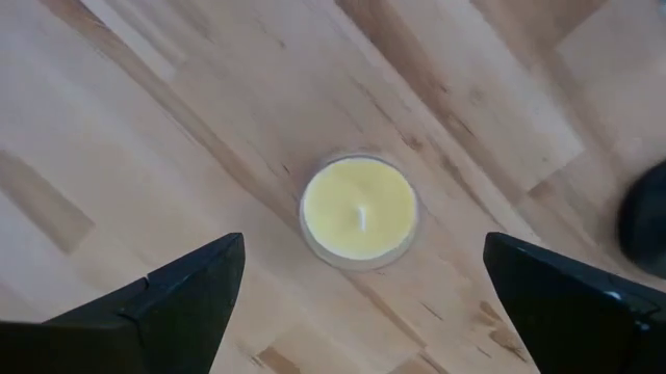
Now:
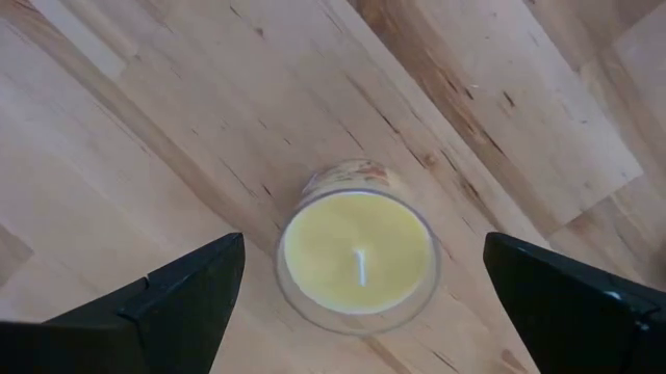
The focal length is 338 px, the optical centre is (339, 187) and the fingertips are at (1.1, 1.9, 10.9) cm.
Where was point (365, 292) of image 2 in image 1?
[366, 240]
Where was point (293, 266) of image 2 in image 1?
[311, 222]
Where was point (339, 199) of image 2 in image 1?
[345, 165]
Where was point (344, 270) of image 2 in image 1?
[349, 222]
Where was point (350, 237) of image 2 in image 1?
[354, 197]
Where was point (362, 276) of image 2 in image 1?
[363, 226]
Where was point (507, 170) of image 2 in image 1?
[478, 150]
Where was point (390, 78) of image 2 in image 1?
[385, 79]
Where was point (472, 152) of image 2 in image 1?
[451, 136]
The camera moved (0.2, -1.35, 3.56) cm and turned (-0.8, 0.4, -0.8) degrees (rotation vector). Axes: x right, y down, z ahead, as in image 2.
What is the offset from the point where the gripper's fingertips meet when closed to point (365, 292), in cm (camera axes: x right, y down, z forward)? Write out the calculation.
Match in image 1: (366, 240)
Lens distortion: small
Corrected for the turn = (366, 240) rotated by (0.8, -0.4, 0.8) degrees = (363, 236)
Disparity in y = 236 - 292 = -56 px
Pixels from centre = 236 - 187 = 49 px
Depth = (focal length * move down - pixels from centre * move ahead) / disparity = (338 * (-1.35) - 49 * 3.56) / (-56) = (-456.3 - 174.44) / (-56) = -630.74 / (-56) = 11.3 cm
Right of the camera = (x - centre x) * depth / focal length = (365 - 339) * 11.3 / 338 = 0.9 cm
Down from the camera = (y - centre y) * depth / focal length = (292 - 187) * 11.3 / 338 = 3.5 cm
From the fingertips = (right, down, depth) - fingertips = (0.9, 3.5, 11.3) - (1.1, 1.9, 10.9) = (-0.2, 1.6, 0.4) cm
Is that point where the fingertips would close? maybe
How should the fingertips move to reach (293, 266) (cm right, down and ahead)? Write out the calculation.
Match in image 1: (311, 222)
Lens distortion: small
Corrected for the turn = (311, 222) rotated by (0.8, -0.4, 0.8) degrees = (308, 217)
Disparity in y = 217 - 266 = -49 px
Pixels from centre = 217 - 187 = 30 px
Depth = (focal length * move down - pixels from centre * move ahead) / disparity = (338 * (-1.35) - 30 * 3.56) / (-49) = (-456.3 - 106.8) / (-49) = -563.1 / (-49) = 11.5 cm
Right of the camera = (x - centre x) * depth / focal length = (293 - 339) * 11.5 / 338 = -1.6 cm
Down from the camera = (y - centre y) * depth / focal length = (266 - 187) * 11.5 / 338 = 2.7 cm
From the fingertips = (right, down, depth) - fingertips = (-1.6, 2.7, 11.5) - (1.1, 1.9, 10.9) = (-2.7, 0.8, 0.6) cm
Is that point where the fingertips would close? maybe
